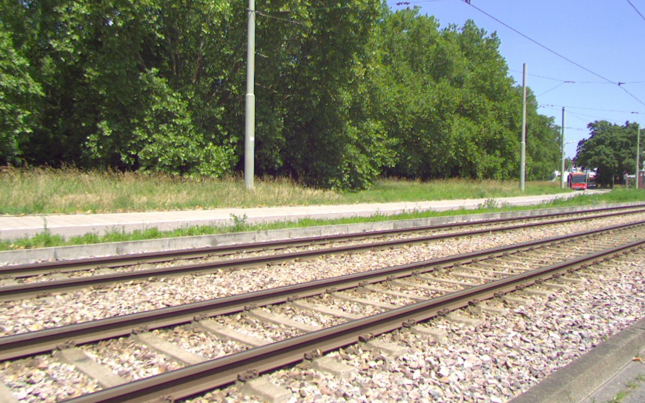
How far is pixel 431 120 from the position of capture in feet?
193

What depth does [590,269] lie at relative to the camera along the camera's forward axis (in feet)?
27.5

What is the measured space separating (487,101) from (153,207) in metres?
53.4

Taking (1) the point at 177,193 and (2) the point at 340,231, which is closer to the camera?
(2) the point at 340,231

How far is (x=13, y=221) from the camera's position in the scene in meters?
10.3

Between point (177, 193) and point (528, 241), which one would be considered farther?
point (177, 193)

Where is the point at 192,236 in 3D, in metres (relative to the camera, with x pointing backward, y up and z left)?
(-9.30, -0.63, 2.43)

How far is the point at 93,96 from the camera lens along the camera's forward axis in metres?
24.7

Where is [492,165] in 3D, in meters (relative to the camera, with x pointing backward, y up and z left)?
(-64.50, 4.31, -20.73)

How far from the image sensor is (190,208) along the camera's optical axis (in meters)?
14.7

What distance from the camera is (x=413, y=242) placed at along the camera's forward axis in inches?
414

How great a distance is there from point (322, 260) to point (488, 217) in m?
11.8

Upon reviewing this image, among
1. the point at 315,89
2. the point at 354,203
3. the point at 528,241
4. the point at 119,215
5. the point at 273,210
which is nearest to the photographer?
the point at 528,241

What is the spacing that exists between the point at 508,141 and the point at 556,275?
2510 inches

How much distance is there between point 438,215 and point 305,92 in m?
12.6

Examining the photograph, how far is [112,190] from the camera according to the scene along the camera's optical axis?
46.9 feet

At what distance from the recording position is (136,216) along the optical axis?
12.2m

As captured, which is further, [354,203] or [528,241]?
[354,203]

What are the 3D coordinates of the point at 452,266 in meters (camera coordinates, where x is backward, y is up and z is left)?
(-8.44, -1.01, -2.07)

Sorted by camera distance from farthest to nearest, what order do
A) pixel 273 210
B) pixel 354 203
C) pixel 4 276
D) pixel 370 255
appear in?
pixel 354 203 → pixel 273 210 → pixel 370 255 → pixel 4 276

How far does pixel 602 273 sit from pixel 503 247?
7.18 feet

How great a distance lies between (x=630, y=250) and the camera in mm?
10502

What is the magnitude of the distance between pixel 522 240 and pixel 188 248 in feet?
25.7
